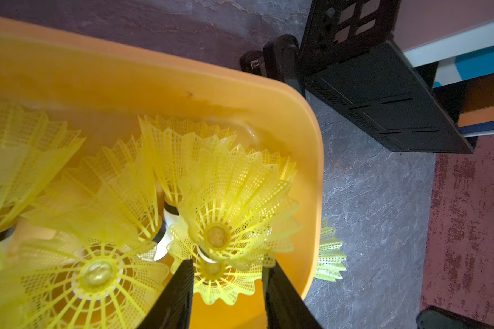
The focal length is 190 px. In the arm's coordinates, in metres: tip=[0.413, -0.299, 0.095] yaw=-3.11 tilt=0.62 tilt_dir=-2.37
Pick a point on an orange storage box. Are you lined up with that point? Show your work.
Orange storage box: pixel (97, 82)
Spot straight below the gripper: (186, 218)
Gap right in the image ~ -0.057 m
Gap up in the image ~ 0.089 m
Image right, in the arm's axes = (cos(yaw), sin(yaw)) = (cos(-3.11), sin(-3.11)) = (-1.000, -0.032)
Image up, in the arm's axes = (-sin(yaw), cos(yaw)) = (0.032, -1.000)
Move = gap right * image right + gap up * image up = -0.057 * (-1.000, -0.032) + 0.089 * (0.032, -1.000) = (0.060, -0.087) m
New position = tip + move = (0.413, -0.299) + (0.060, -0.087) = (0.473, -0.386) m
Length of the move = sqrt(0.060**2 + (-0.087)**2) = 0.106 m
Lined up (within 0.02 m)? 0.106 >= 0.02, so no
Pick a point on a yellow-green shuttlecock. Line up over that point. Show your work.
Yellow-green shuttlecock: pixel (330, 266)
Spot straight below the gripper: (186, 218)
Gap right in the image ~ 0.126 m
Gap up in the image ~ -0.049 m
Image right, in the arm's axes = (cos(yaw), sin(yaw)) = (cos(-3.11), sin(-3.11)) = (-1.000, -0.032)
Image up, in the arm's axes = (-sin(yaw), cos(yaw)) = (0.032, -1.000)
Move = gap right * image right + gap up * image up = 0.126 * (-1.000, -0.032) + (-0.049) * (0.032, -1.000) = (-0.128, 0.045) m
New position = tip + move = (0.413, -0.299) + (-0.128, 0.045) = (0.285, -0.254) m
Length of the move = sqrt((-0.128)**2 + 0.045**2) = 0.136 m
Lined up before the move (within 0.02 m)? 0.136 >= 0.02, so no
